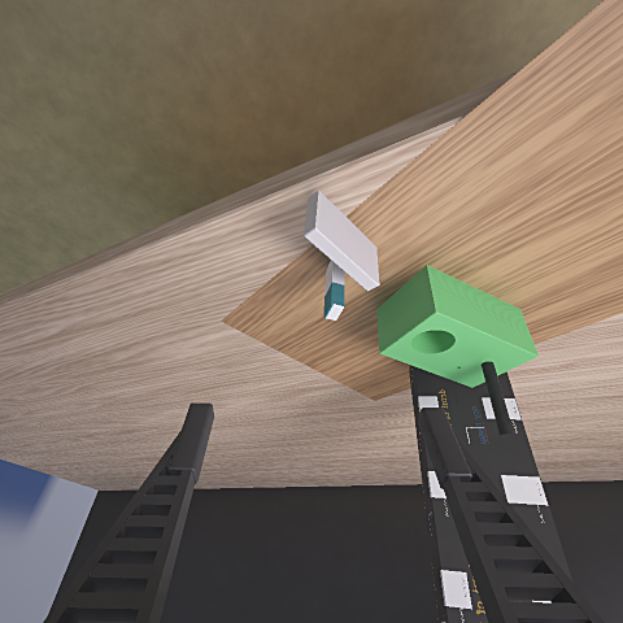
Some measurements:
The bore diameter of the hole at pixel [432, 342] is 3.5 centimetres.
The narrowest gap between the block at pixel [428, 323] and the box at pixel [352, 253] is 4.7 centimetres.
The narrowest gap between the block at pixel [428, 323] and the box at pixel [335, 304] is 5.9 centimetres.
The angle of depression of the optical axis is 39°.
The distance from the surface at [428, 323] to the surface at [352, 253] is 8.6 centimetres.
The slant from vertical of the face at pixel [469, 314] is 0°.
